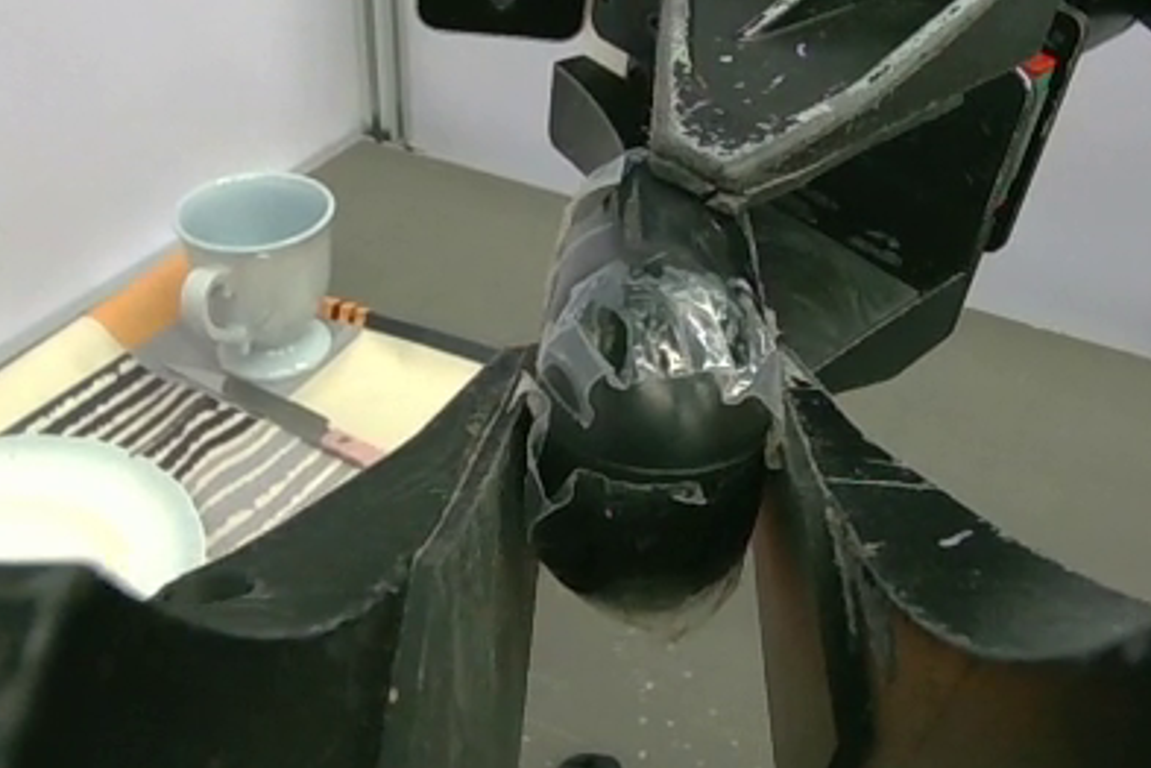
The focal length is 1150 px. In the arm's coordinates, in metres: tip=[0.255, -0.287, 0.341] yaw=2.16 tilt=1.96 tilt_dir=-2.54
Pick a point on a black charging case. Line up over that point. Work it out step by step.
Black charging case: pixel (651, 326)
Going straight down, the gripper lands at: (643, 374)
Offset right in the image ≈ 0.001 m
Offset up in the image ≈ -0.026 m (measured parallel to the ground, though from here the point appears above the landing spot)
Image right, in the arm's axes = (cos(yaw), sin(yaw)) = (cos(2.16), sin(2.16)) = (-0.556, 0.831)
Image up, in the arm's axes = (-sin(yaw), cos(yaw)) = (-0.831, -0.556)
Move = offset right * image right + offset up * image up = 0.001 * (-0.556, 0.831) + (-0.026) * (-0.831, -0.556) = (0.021, 0.015) m
Goal = tip + move = (0.255, -0.287) + (0.021, 0.015) = (0.276, -0.272) m
Length of the move = sqrt(0.021^2 + 0.015^2) = 0.026 m
Lined up to begin with (within 0.02 m)? 0.026 >= 0.02, so no
